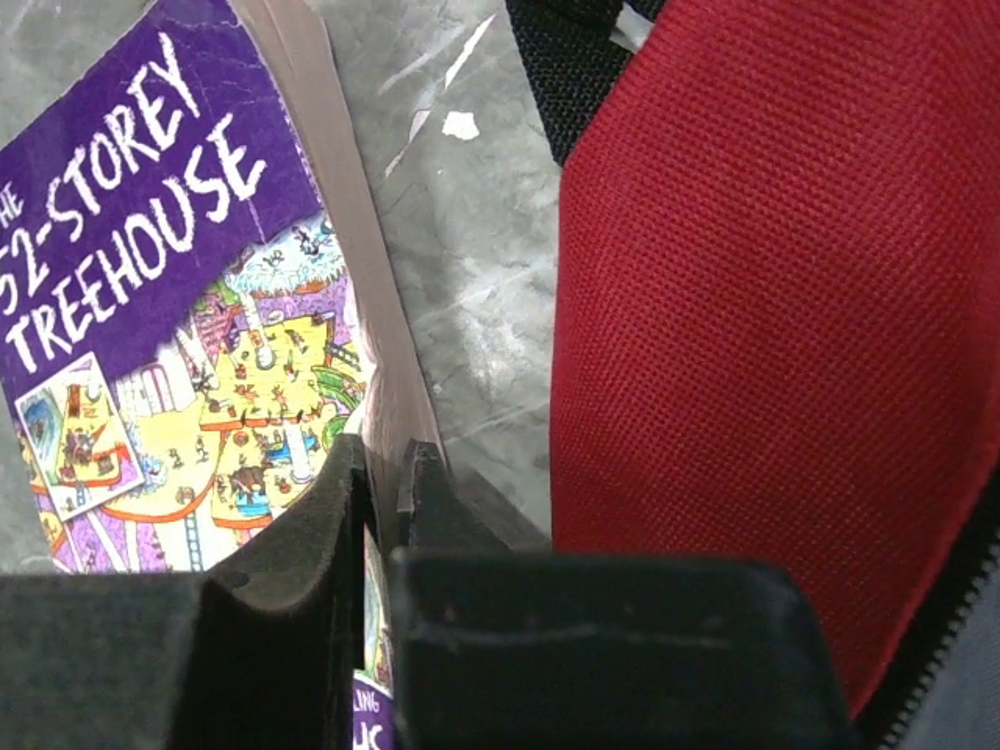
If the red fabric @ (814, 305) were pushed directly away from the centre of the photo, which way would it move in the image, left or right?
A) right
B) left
A) right
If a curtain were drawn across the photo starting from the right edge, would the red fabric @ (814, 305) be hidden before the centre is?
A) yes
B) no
A) yes
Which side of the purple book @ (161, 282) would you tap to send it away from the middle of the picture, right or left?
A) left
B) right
B) right
